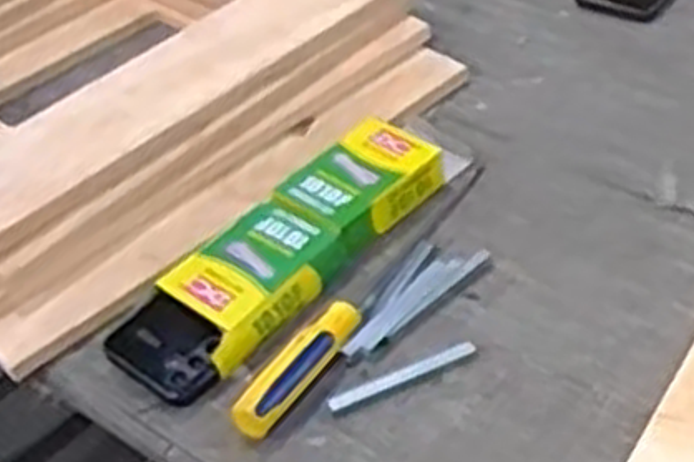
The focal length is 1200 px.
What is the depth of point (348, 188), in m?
0.892
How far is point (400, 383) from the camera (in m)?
0.769
